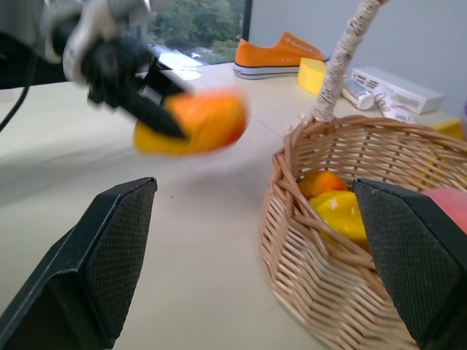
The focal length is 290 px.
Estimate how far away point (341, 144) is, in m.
0.293
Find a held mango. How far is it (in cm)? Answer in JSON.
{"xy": [194, 122], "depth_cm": 23.1}
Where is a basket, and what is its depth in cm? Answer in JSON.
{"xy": [348, 243], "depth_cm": 15.6}
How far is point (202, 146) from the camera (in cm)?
24.2
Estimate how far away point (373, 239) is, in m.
0.088
